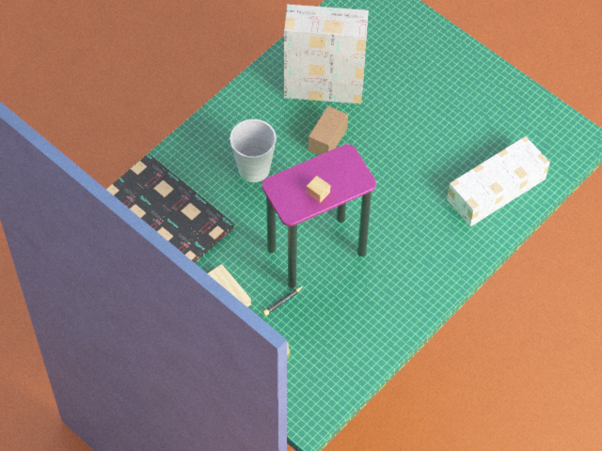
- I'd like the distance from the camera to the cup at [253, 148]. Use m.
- 3.17 meters
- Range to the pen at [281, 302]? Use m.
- 3.01 meters
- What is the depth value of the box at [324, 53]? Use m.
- 3.11 meters
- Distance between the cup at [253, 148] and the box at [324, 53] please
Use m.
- 0.24 meters
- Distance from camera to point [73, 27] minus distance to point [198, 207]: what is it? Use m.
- 1.19 meters
